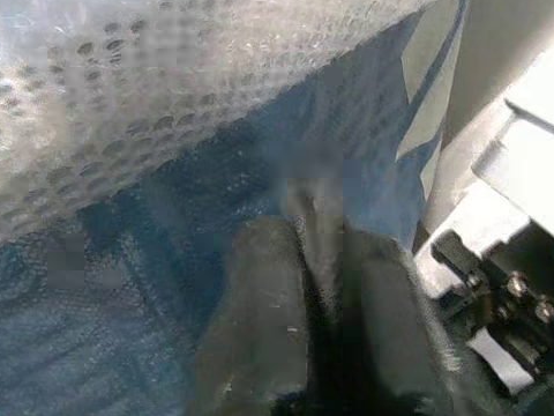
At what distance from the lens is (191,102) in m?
0.154

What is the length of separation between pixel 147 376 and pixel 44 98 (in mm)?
181

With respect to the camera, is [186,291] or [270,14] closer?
[270,14]

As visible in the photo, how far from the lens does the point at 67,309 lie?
0.193m

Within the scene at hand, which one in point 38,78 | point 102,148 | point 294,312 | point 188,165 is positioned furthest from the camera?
point 188,165

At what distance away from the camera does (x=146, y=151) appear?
6.28 inches

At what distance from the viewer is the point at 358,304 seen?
0.225 feet

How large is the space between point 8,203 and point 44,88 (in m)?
0.042

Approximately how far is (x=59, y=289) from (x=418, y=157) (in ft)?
0.920

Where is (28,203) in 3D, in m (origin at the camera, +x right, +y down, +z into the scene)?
(-0.075, -0.001, 0.140)

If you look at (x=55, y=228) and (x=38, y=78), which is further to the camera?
(x=55, y=228)

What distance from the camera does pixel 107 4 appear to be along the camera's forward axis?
4.02 inches

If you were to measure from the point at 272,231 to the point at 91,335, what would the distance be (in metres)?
0.165

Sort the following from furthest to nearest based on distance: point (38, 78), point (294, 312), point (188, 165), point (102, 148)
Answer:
point (188, 165)
point (102, 148)
point (38, 78)
point (294, 312)

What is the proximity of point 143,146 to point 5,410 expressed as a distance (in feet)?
0.471

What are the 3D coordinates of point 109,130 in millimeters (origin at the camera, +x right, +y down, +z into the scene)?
(-50, -23, 138)

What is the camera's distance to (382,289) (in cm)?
6.7

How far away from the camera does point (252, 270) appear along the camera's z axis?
7.0cm

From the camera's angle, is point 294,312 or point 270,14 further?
point 270,14

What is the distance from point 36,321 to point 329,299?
0.156 m

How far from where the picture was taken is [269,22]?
14.9cm

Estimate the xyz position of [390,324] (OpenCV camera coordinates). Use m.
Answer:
(0.015, 0.016, 0.064)

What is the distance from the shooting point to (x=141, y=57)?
0.123 meters
